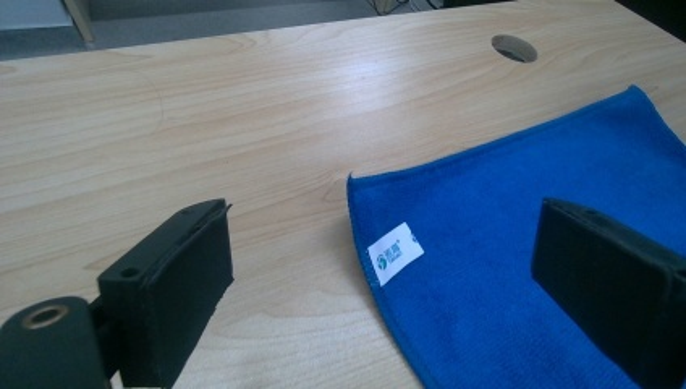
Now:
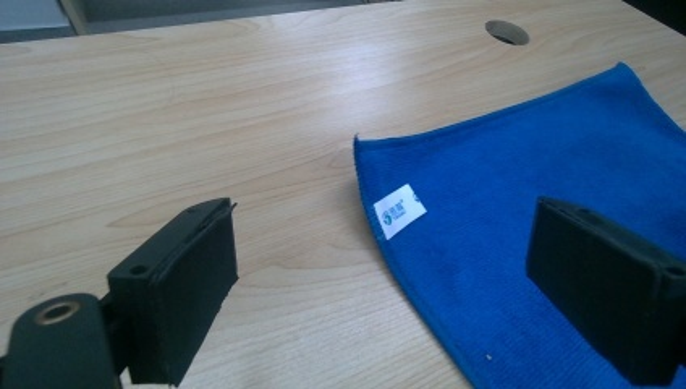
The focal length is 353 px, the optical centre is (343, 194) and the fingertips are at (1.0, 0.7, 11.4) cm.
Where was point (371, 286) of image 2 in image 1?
[362, 336]
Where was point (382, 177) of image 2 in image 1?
[378, 217]
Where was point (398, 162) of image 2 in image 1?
[396, 198]
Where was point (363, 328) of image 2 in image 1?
[352, 385]
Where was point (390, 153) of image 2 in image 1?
[387, 189]
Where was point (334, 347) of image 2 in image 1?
out of view
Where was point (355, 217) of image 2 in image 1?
[348, 257]
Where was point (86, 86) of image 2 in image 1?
[72, 110]
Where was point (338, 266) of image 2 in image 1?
[328, 314]
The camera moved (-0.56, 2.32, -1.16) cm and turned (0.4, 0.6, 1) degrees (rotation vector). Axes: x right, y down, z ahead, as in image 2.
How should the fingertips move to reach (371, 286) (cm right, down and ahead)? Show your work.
In image 1: (362, 336)
Lens distortion: small
Without the rotation = (362, 336) rotated by (-0.4, -0.6, -1) degrees = (361, 338)
Disparity in y = 338 − 286 = 52 px
Pixels from centre = 338 − 194 = 144 px
Depth = (focal length × move down − pixels from centre × move ahead) ÷ disparity = (353 × 2.32 − 144 × (-1.16)) ÷ 52 = (818.96 − (-167.04)) ÷ 52 = 986 ÷ 52 = 19.0 cm
Right of the camera = (x − centre x) × depth ÷ focal length = (371 − 343) × 19.0 ÷ 353 = 1.5 cm
Down from the camera = (y − centre y) × depth ÷ focal length = (286 − 194) × 19.0 ÷ 353 = 5.0 cm
From the fingertips = (right, down, depth) − fingertips = (1.5, 5.0, 19.0) − (1.0, 0.7, 11.4) = (0.5, 4.3, 7.6) cm
Is that point where the fingertips would close? no
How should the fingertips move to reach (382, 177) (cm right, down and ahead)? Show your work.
In image 1: (378, 217)
Lens distortion: small
Without the rotation = (378, 217) rotated by (-0.4, -0.6, -1) degrees = (375, 219)
Disparity in y = 219 − 177 = 42 px
Pixels from centre = 219 − 194 = 25 px
Depth = (focal length × move down − pixels from centre × move ahead) ÷ disparity = (353 × 2.32 − 25 × (-1.16)) ÷ 42 = (818.96 − (-29)) ÷ 42 = 847.96 ÷ 42 = 20.2 cm
Right of the camera = (x − centre x) × depth ÷ focal length = (382 − 343) × 20.2 ÷ 353 = 2.2 cm
Down from the camera = (y − centre y) × depth ÷ focal length = (177 − 194) × 20.2 ÷ 353 = -1.0 cm
From the fingertips = (right, down, depth) − fingertips = (2.2, -1.0, 20.2) − (1.0, 0.7, 11.4) = (1.2, -1.7, 8.8) cm
Is that point where the fingertips would close? no
